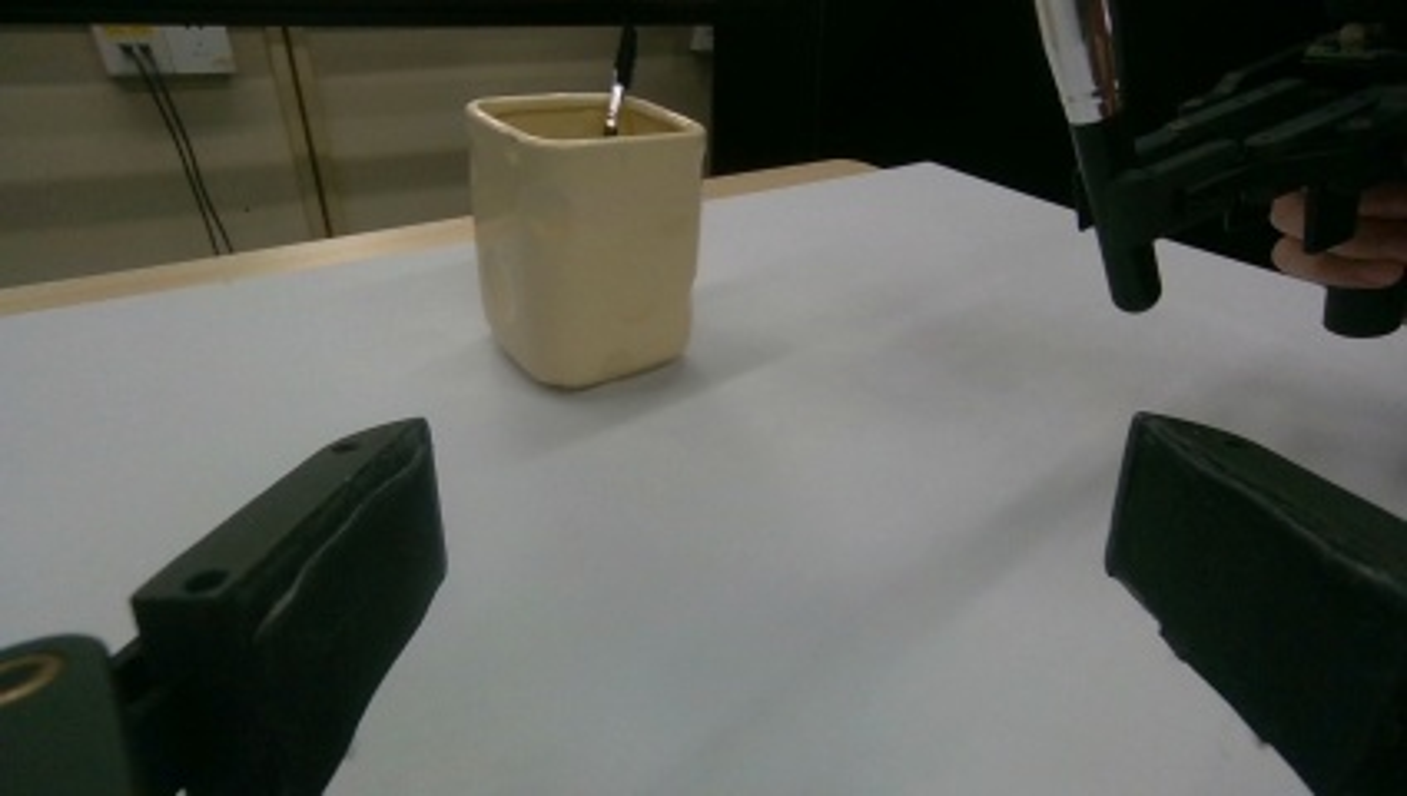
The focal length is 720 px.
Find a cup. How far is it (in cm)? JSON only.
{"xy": [589, 200], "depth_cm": 26.6}
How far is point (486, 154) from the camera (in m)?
0.279
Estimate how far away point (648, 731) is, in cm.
18.6
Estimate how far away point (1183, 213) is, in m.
0.233
